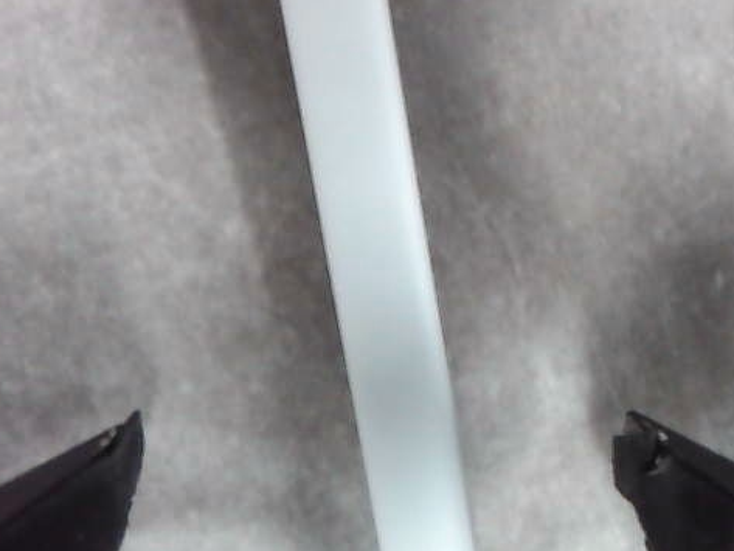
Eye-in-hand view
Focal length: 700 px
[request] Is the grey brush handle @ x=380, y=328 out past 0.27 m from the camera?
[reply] No
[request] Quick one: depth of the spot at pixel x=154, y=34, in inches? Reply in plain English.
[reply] The spot at pixel x=154, y=34 lies at roughly 6.0 in from the camera.
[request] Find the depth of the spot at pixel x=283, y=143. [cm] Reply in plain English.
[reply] Along the camera's viewing axis, the spot at pixel x=283, y=143 is 15.1 cm out.
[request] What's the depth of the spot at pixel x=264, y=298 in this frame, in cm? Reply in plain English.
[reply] The spot at pixel x=264, y=298 appears at a camera distance of 14.9 cm.
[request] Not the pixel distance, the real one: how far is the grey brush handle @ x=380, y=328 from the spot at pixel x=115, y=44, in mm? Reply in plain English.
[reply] Taking depth into account, the grey brush handle @ x=380, y=328 and the spot at pixel x=115, y=44 are 86 mm apart.
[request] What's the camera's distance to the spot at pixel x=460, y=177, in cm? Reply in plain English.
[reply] The camera is separated from the spot at pixel x=460, y=177 by 14.9 cm.
